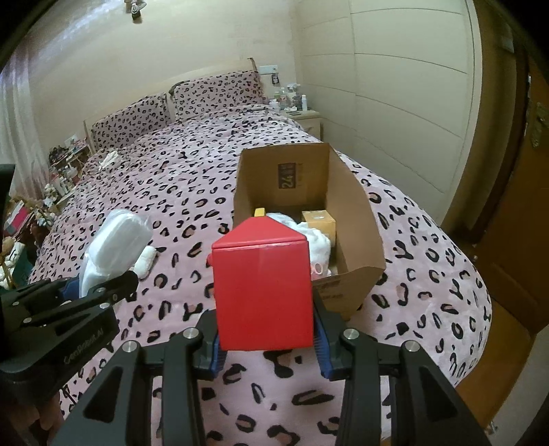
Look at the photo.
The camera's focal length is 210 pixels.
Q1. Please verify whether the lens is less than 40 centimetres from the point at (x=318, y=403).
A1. yes

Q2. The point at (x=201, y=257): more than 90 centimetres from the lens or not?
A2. no

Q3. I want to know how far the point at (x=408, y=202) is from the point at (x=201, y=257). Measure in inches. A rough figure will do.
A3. It's about 20 inches.

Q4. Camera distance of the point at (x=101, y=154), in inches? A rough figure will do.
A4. 44 inches or so.

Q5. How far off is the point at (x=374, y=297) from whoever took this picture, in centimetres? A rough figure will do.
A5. Depth: 30 centimetres.

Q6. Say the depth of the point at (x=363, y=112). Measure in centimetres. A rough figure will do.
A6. Its depth is about 109 centimetres.

